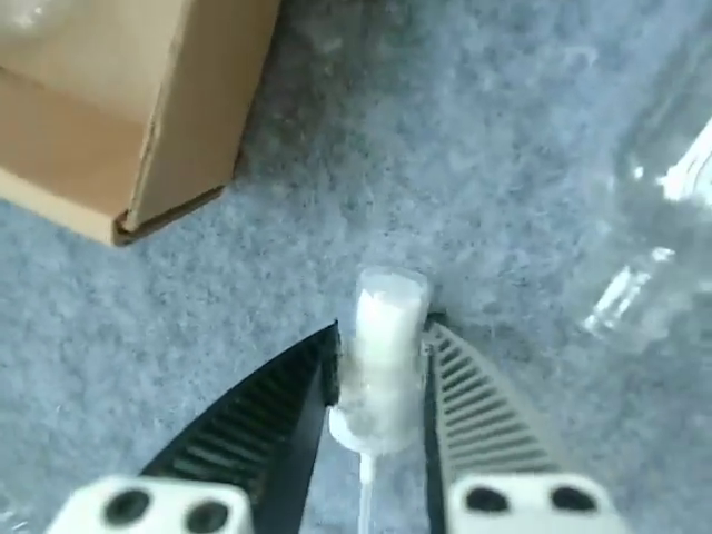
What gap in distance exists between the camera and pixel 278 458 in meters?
0.088

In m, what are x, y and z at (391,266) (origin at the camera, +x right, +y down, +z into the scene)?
(0.009, 0.000, 0.122)

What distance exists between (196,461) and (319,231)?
59 mm

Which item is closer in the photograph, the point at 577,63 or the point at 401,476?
the point at 577,63

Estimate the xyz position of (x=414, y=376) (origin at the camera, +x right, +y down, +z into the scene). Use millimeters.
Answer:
(14, 26, 119)

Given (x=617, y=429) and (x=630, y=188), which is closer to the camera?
(x=630, y=188)

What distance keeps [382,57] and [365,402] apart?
3.05 inches

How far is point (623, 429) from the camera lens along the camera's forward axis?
0.412 ft

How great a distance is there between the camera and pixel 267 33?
0.104 metres

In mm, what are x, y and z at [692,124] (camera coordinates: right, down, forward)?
(66, -28, 98)

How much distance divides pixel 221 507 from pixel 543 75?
96 mm

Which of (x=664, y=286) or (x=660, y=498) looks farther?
(x=660, y=498)

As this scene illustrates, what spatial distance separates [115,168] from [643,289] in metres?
0.114

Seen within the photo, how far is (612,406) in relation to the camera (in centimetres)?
12.4

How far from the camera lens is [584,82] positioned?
0.099 metres

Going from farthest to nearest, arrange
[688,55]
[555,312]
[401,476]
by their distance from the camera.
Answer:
[401,476]
[555,312]
[688,55]

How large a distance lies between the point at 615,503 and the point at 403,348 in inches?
2.99

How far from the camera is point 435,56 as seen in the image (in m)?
0.103

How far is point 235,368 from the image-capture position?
0.475ft

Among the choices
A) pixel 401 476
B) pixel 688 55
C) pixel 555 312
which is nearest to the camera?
pixel 688 55

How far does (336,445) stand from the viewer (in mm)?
148

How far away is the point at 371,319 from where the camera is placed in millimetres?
113

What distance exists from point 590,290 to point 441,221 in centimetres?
3.7
